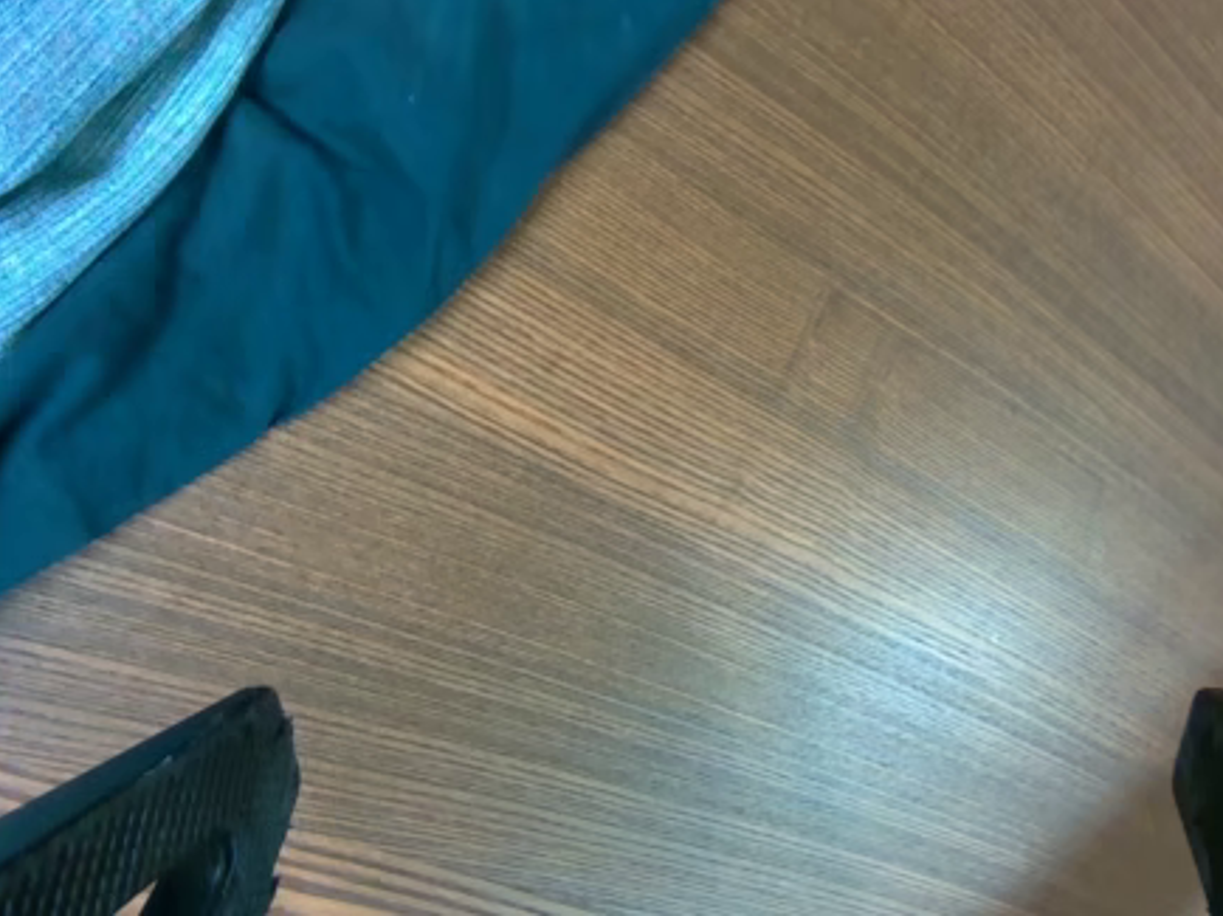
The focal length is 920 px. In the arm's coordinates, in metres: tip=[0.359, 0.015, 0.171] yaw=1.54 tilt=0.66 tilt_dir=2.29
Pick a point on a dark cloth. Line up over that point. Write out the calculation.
Dark cloth: at (488, 15)
Spot straight below the gripper: (415, 513)
Offset right in the picture ≈ 0.015 m
Offset up in the picture ≈ 0.135 m
Picture right, in the arm's axes = (cos(yaw), sin(yaw)) = (cos(1.54), sin(1.54)) = (0.031, 1.000)
Picture up, in the arm's axes = (-sin(yaw), cos(yaw)) = (-1.000, 0.031)
Move = offset right × picture right + offset up × picture up = 0.015 × (0.031, 1.000) + 0.135 × (-1.000, 0.031) = (-0.135, 0.019) m
New position = tip + move = (0.359, 0.015) + (-0.135, 0.019) = (0.224, 0.034) m
Distance to move = √((-0.135)² + 0.019²) = 0.136 m
Already lined up (within 0.02 m)? 0.136 ≥ 0.02, so no
